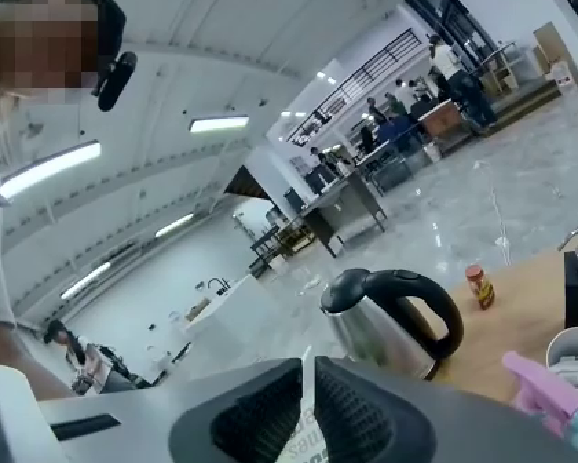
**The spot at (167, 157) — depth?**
324.5 centimeters.

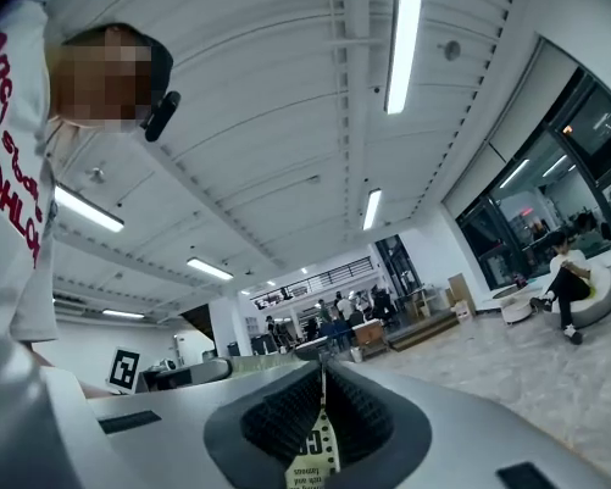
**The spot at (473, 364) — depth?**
122.9 centimeters.

